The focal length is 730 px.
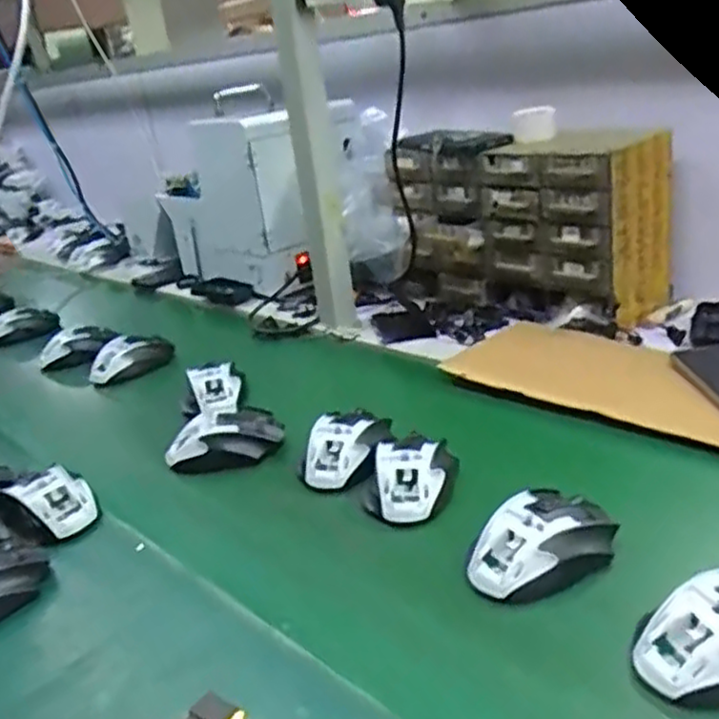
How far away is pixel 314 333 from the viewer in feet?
3.41

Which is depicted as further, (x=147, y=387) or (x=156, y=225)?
(x=156, y=225)

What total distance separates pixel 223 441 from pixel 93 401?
0.54 m

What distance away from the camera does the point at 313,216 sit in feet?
3.31

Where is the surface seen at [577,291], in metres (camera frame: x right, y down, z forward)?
(0.262, -0.082, 0.879)

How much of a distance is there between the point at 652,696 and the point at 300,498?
1.133 feet

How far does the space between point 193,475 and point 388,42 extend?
67.3cm

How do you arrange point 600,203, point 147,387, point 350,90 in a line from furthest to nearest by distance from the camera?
point 147,387
point 350,90
point 600,203

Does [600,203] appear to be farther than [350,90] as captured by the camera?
No

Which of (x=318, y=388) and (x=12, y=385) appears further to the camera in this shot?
(x=12, y=385)

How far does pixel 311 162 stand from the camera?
3.122ft

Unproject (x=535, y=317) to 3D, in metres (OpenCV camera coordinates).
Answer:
(0.224, -0.054, 0.931)

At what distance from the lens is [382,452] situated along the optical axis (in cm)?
63.9

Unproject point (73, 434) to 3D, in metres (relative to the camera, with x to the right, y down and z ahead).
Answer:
(-0.485, 0.127, 1.241)

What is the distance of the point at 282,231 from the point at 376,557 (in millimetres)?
654

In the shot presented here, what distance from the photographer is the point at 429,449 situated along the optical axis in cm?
62.8

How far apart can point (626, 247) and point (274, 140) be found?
515mm

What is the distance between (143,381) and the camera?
1.18 metres

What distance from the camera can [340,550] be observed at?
0.63m

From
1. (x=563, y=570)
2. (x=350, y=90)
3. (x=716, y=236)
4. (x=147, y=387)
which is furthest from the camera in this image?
(x=147, y=387)

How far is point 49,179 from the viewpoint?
2301mm

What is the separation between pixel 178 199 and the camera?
1328mm

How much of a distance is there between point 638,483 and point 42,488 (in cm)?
52.4
